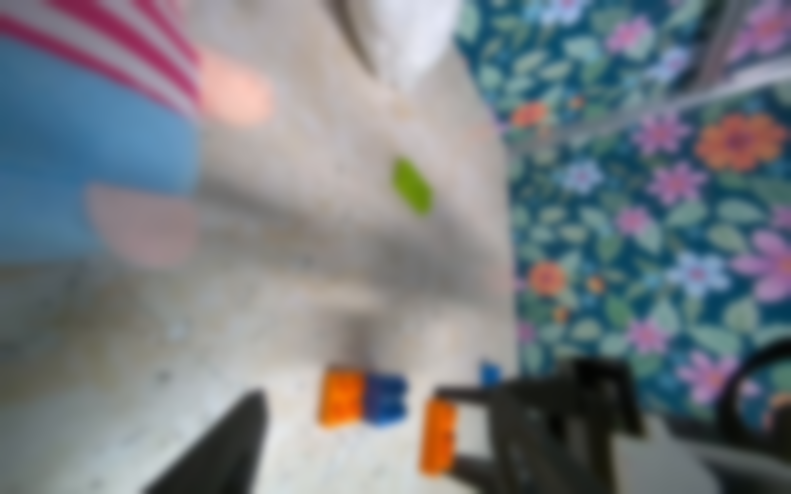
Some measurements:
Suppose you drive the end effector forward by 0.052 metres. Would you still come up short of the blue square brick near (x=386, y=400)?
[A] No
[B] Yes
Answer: B
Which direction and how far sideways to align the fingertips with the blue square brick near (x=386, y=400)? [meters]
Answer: Right by 0.004 metres
